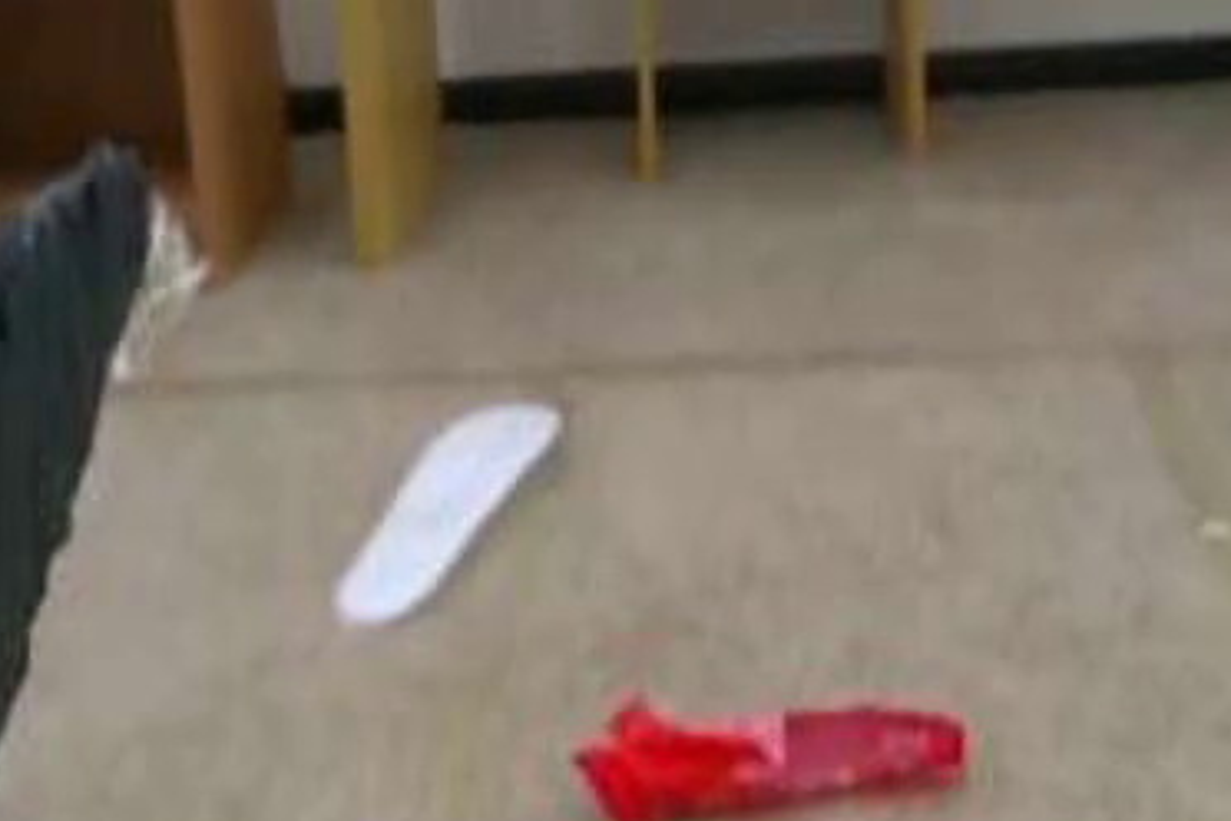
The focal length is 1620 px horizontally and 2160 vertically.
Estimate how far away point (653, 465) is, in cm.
133.8
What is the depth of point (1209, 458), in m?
1.279
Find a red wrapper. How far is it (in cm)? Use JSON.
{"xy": [660, 766], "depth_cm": 94.4}
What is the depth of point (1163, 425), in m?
1.328
